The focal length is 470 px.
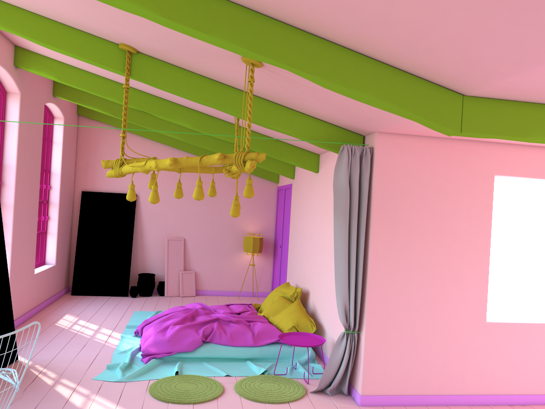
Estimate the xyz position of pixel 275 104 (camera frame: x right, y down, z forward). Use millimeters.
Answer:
(38, -1159, 5196)

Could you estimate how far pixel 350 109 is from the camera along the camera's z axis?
15.0 ft

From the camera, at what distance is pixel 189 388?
5.17m

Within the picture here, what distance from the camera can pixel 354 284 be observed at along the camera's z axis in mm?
5058

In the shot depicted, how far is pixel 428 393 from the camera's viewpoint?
5.17m

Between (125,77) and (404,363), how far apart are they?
4.24 m

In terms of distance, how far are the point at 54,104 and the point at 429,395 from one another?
772cm

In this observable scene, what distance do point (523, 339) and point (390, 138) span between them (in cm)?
274

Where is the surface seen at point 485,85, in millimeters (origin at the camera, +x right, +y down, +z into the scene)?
(1403, -821, 3115)

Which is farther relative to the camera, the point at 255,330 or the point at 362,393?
the point at 255,330

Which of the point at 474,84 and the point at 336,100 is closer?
the point at 474,84

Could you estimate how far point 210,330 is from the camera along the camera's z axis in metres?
6.35

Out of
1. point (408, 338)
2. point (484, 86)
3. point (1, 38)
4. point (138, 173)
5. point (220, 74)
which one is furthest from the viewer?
point (138, 173)

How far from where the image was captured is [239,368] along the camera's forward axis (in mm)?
5973

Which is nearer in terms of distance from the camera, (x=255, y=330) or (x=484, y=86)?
(x=484, y=86)

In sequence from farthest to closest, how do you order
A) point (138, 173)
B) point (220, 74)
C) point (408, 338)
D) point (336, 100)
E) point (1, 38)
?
point (138, 173) > point (1, 38) > point (408, 338) > point (220, 74) > point (336, 100)

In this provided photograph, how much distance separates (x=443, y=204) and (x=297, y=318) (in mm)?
2671

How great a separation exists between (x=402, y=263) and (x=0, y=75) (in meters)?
5.90

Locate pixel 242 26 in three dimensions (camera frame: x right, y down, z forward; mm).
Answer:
(-195, -1205, 3109)

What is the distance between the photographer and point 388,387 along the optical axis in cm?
509

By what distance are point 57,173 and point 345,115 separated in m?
6.63

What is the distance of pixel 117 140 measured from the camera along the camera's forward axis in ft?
34.1

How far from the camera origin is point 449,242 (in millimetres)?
5189
